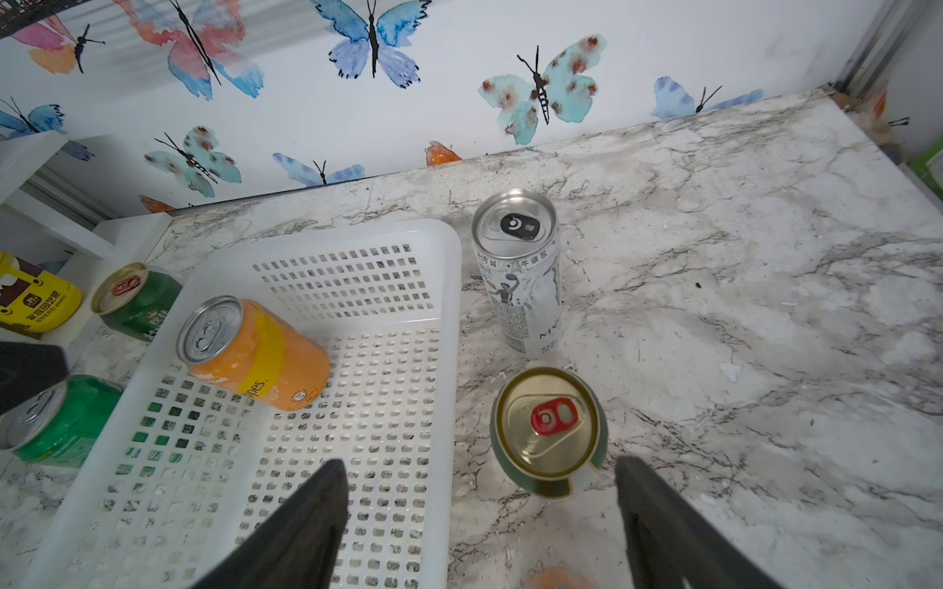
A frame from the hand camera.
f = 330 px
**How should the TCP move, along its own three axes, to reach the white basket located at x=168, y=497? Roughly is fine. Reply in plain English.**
About 23 cm to the left, 15 cm down and 9 cm forward.

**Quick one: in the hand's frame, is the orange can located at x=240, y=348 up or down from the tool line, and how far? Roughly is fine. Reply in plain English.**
The up/down offset of the orange can located at x=240, y=348 from the tool axis, in the gripper's own frame, is 5 cm down.

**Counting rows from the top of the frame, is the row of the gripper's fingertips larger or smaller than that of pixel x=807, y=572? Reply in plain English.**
The row number is smaller for the gripper's fingertips.

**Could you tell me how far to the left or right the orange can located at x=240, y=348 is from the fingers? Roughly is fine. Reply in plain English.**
Just about 17 cm to the left.

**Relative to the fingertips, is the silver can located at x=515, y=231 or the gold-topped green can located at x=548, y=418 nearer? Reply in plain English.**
Nearer: the gold-topped green can

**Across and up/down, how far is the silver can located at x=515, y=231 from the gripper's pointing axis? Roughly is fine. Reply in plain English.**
The sideways and vertical offset from the gripper's axis to the silver can located at x=515, y=231 is 2 cm to the right and 3 cm up.

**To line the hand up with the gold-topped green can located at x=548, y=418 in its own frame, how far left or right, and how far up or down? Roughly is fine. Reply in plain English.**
To center the gold-topped green can located at x=548, y=418 on the tool axis, the gripper moves 4 cm to the right and 4 cm down.

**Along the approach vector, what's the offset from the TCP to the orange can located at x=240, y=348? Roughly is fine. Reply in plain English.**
Still 13 cm.

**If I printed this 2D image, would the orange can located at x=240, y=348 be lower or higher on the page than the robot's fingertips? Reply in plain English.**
The orange can located at x=240, y=348 is higher in the 2D image.

